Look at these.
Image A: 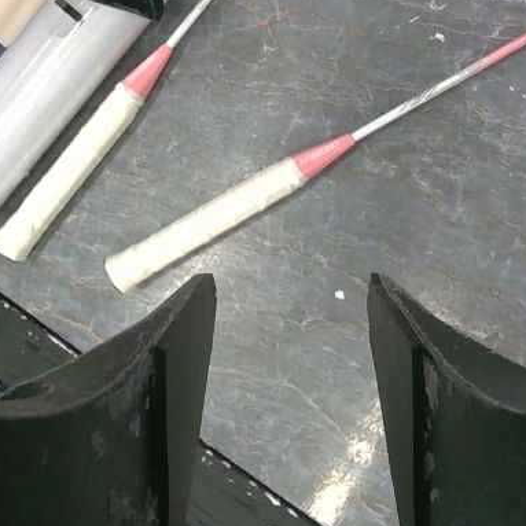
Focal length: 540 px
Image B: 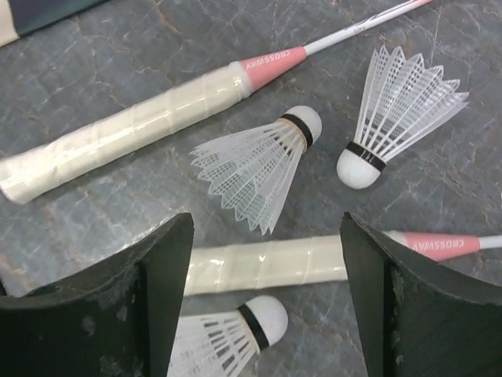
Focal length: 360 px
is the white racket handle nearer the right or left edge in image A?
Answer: left
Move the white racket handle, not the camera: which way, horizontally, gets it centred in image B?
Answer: right
